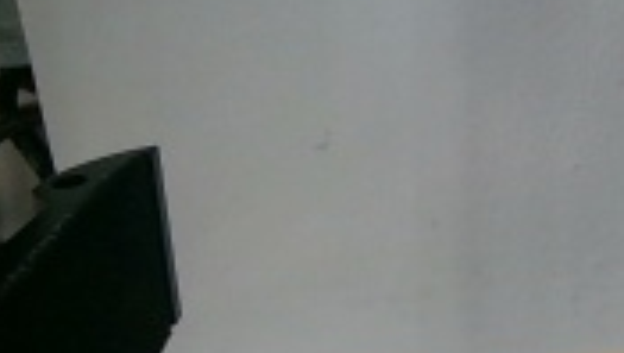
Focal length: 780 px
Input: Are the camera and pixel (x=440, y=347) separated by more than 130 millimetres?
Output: yes
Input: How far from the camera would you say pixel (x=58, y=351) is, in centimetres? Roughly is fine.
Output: Roughly 8 centimetres from the viewpoint.
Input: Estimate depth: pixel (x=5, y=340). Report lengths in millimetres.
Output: Around 70 millimetres.
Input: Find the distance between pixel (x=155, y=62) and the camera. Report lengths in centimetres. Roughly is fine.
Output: I'd say 29 centimetres.
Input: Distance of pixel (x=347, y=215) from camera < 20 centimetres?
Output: no
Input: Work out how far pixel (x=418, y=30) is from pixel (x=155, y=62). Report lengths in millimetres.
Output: About 96 millimetres.
